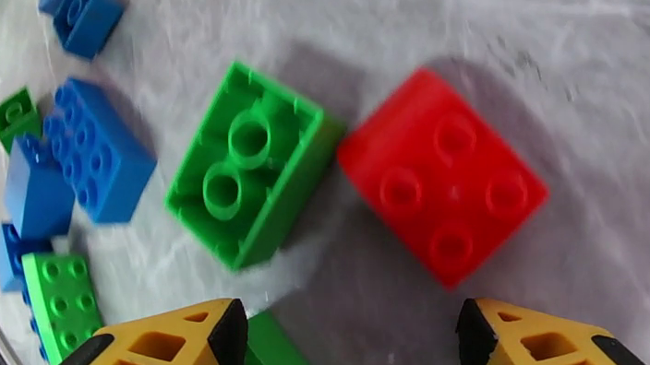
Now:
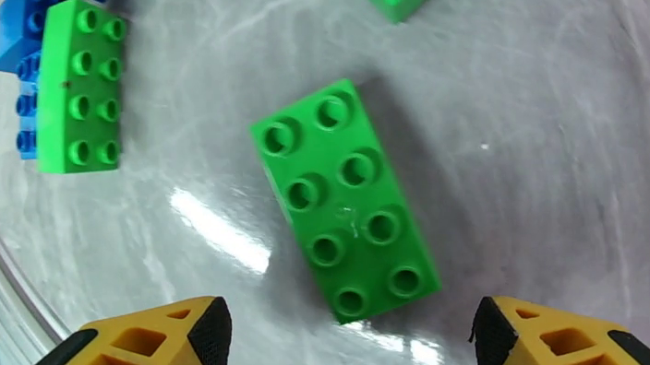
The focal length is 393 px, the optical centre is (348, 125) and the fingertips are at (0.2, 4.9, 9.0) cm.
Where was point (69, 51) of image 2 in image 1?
[44, 298]
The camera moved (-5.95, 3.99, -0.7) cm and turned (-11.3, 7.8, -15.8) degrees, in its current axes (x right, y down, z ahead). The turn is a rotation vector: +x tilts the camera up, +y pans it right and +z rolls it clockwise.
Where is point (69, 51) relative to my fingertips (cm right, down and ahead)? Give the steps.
In image 1: (44, 298)
Lens distortion: too large to triangulate
Estimated depth ≈ 10.8 cm
Right of the camera ≈ -9.9 cm
Down from the camera ≈ -2.6 cm
From the fingertips = (right, down, depth) - fingertips = (-9.9, -2.6, 10.8) - (0.2, 4.9, 9.0) = (-10.1, -7.5, 1.8) cm
Is that point where the fingertips would close? no
